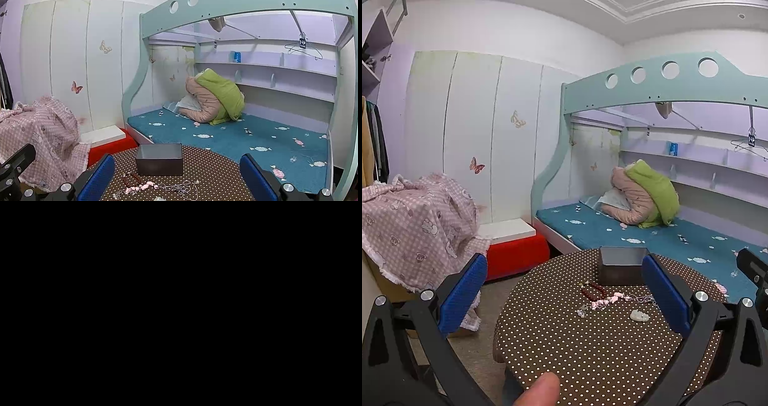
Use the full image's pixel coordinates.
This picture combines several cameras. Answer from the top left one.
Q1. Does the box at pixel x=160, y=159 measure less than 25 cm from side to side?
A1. yes

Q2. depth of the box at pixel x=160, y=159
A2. approx. 43.5 cm

